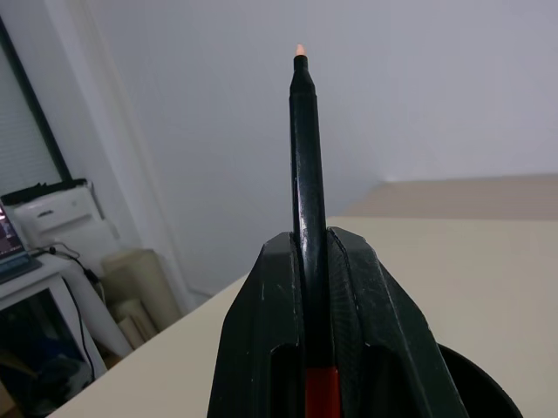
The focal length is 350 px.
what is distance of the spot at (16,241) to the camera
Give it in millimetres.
Estimated at 1087 millimetres.

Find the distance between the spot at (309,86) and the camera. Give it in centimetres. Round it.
Roughly 10 centimetres.

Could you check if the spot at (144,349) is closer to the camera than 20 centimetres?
no

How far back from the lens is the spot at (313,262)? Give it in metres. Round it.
About 0.09 metres from the camera.

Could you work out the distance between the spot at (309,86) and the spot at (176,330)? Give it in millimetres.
Around 369 millimetres.

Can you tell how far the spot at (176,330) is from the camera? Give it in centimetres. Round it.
Roughly 40 centimetres.

